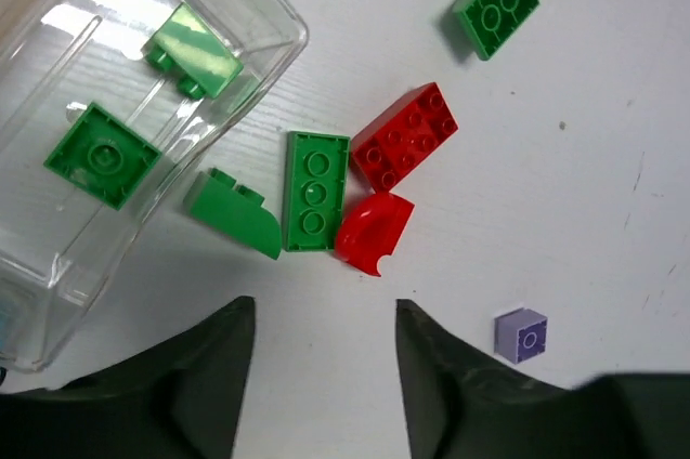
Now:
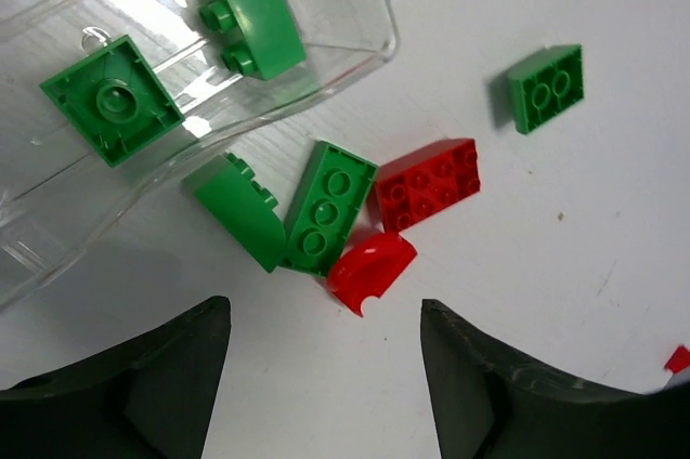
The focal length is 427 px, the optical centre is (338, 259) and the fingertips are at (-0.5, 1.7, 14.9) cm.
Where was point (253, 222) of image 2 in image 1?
[246, 221]
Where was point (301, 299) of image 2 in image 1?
[319, 274]
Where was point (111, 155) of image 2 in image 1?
[115, 201]
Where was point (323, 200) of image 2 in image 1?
[309, 183]
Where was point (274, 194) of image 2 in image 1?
[262, 191]
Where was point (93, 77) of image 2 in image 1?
[83, 143]
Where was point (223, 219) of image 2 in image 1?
[220, 226]
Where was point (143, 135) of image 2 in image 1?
[134, 177]
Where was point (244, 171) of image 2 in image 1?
[226, 181]
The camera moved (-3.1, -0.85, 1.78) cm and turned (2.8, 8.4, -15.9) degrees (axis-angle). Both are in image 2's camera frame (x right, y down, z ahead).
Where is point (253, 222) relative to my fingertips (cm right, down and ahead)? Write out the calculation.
Same point in image 1: (246, 221)
Lens distortion: small
Without the rotation = (246, 221) rotated by (-2.8, -8.4, 15.9) degrees = (191, 207)
Disparity in x = 191 - 253 = -62 px
Pixels from centre = 191 - 338 = -147 px
Depth = (focal length * move right - pixels from centre * move ahead) / disparity = (427 * (-3.1) - (-147) * 1.78) / (-62) = (-1323.7 - (-261.66)) / (-62) = -1062.04 / (-62) = 17.1 cm
Right of the camera = (x - centre x) * depth / focal length = (253 - 338) * 17.1 / 427 = -3.4 cm
Down from the camera = (y - centre y) * depth / focal length = (222 - 259) * 17.1 / 427 = -1.5 cm
Offset = (right, down, depth) - fingertips = (-3.4, -1.5, 17.1) - (-0.5, 1.7, 14.9) = (-2.9, -3.2, 2.2) cm
Between the fingers? no
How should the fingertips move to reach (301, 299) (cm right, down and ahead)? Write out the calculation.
Same point in image 1: (319, 274)
Lens distortion: small
Without the rotation = (319, 274) rotated by (-2.8, -8.4, 15.9) degrees = (250, 280)
Disparity in x = 250 - 301 = -51 px
Pixels from centre = 250 - 338 = -88 px
Depth = (focal length * move right - pixels from centre * move ahead) / disparity = (427 * (-3.1) - (-88) * 1.78) / (-51) = (-1323.7 - (-156.64)) / (-51) = -1167.06 / (-51) = 22.9 cm
Right of the camera = (x - centre x) * depth / focal length = (301 - 338) * 22.9 / 427 = -2.0 cm
Down from the camera = (y - centre y) * depth / focal length = (299 - 259) * 22.9 / 427 = 2.1 cm
Offset = (right, down, depth) - fingertips = (-2.0, 2.1, 22.9) - (-0.5, 1.7, 14.9) = (-1.5, 0.4, 8.0) cm
Between the fingers? no
